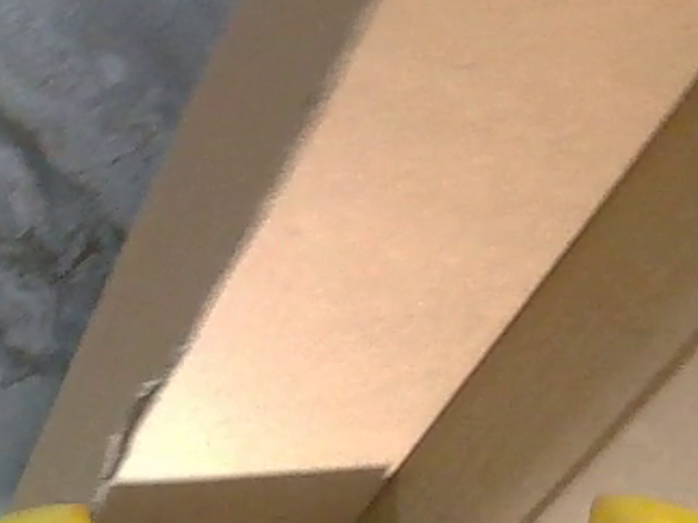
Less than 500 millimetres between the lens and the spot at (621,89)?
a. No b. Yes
b
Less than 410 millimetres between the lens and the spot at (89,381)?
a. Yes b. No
a
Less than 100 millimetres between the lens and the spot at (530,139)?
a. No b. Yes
a
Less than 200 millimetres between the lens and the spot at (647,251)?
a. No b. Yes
a
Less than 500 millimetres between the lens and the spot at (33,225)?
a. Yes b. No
a
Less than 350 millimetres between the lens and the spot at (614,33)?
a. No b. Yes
b
